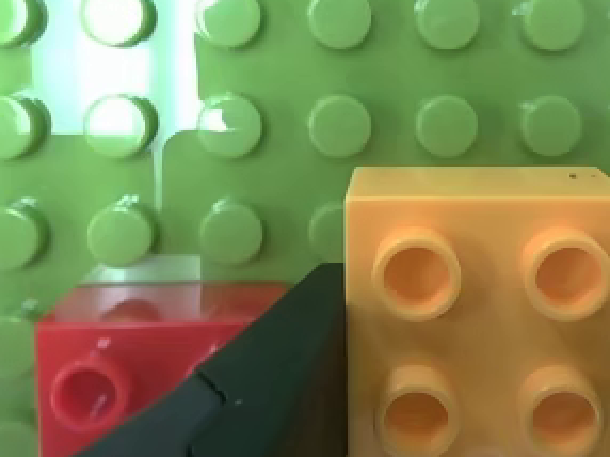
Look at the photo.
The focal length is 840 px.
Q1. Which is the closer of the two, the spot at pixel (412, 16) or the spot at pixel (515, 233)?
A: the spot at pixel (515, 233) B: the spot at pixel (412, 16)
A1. A

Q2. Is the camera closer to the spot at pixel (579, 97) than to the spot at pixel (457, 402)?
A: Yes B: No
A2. B

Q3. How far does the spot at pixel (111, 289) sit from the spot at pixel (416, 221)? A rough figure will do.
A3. 2 inches

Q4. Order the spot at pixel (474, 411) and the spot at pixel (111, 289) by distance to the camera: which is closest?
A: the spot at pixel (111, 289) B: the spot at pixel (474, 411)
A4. B

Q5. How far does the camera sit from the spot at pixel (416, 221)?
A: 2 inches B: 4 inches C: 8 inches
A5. B

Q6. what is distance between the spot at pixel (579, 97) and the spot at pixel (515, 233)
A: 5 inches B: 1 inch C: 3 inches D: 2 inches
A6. D

